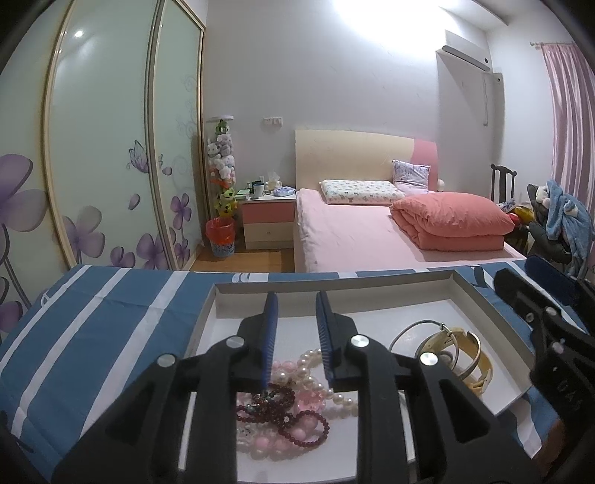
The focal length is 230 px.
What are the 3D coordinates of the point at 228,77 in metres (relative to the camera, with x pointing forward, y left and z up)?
(1.662, 0.644, 1.540)

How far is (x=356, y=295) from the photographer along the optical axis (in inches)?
10.39

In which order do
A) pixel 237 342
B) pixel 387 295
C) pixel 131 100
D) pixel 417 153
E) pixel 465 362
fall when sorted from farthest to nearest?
1. pixel 417 153
2. pixel 131 100
3. pixel 387 295
4. pixel 465 362
5. pixel 237 342

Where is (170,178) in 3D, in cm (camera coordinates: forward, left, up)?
(138.6, 89.1, 44.8)

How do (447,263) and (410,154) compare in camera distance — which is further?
(410,154)

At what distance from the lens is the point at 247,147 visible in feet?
6.413

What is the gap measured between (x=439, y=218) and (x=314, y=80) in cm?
165.2

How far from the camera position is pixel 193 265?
5.737 ft

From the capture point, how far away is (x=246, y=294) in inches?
10.08

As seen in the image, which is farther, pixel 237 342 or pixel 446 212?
pixel 446 212

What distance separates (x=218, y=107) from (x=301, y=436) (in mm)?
2297

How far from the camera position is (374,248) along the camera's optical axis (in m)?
1.078

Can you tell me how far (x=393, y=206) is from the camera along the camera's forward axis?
1428mm

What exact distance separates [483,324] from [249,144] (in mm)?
2126

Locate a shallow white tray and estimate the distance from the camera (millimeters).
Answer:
(335, 296), 263 millimeters

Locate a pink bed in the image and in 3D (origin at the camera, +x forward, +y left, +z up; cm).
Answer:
[391, 231], at (126.3, -55.0, 6.6)

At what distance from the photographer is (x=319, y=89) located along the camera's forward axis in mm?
1749

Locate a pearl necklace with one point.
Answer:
[311, 359]

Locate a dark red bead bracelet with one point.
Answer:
[283,410]

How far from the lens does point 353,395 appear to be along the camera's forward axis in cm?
15.6

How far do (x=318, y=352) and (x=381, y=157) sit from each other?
6.933 ft
